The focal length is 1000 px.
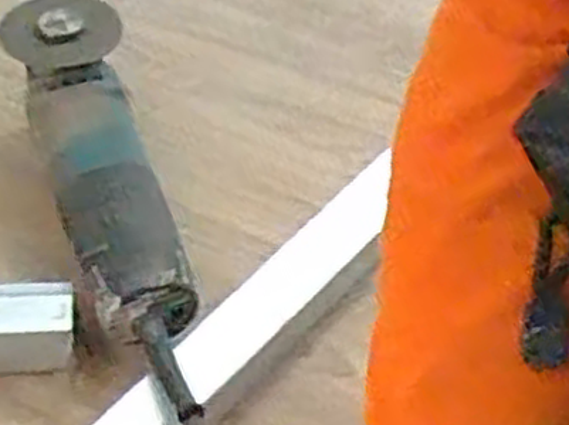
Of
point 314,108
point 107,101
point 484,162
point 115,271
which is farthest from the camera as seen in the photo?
point 314,108

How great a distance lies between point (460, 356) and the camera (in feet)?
0.98

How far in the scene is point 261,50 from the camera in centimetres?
76.0

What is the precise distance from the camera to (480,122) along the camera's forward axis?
0.29 meters

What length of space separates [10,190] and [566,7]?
1.617 feet

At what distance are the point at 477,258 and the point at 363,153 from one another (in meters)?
0.42

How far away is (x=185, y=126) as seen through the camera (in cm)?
71.5

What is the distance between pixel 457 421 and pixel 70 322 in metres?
0.31

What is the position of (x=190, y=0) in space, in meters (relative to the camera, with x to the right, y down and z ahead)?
(-0.078, -0.175, 0.837)

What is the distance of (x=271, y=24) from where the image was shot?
771mm

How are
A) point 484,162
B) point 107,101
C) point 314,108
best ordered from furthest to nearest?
point 314,108 > point 107,101 > point 484,162

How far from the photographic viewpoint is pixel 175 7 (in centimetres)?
82.8

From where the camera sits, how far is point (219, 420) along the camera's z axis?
0.54 metres

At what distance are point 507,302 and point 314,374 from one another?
29.8 cm

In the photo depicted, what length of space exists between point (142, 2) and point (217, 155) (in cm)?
19.1

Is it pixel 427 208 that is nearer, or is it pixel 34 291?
pixel 427 208

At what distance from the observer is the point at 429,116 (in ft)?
1.00

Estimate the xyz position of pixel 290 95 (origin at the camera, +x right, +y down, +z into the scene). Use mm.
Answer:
(4, -85, 743)

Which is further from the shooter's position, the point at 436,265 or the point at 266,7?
the point at 266,7

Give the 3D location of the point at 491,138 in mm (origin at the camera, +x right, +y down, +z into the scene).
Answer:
(59, -21, 293)

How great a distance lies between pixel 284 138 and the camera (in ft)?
2.37

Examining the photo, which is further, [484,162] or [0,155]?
[0,155]

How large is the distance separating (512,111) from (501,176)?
1.8 centimetres
